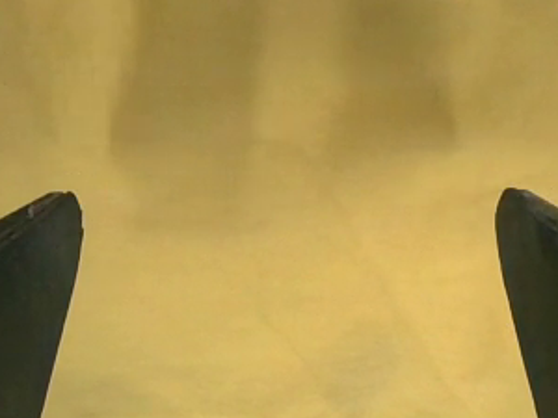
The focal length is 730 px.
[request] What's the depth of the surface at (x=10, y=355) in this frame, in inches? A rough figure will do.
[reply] 5 inches
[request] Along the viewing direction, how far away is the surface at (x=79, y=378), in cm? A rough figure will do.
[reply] 21 centimeters
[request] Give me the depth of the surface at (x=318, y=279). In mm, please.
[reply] 191 millimeters
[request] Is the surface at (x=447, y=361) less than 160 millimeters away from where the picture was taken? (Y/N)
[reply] N
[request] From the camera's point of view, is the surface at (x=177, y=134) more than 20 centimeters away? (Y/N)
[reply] N
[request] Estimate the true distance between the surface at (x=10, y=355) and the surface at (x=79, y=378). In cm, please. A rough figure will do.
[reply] 9 centimeters
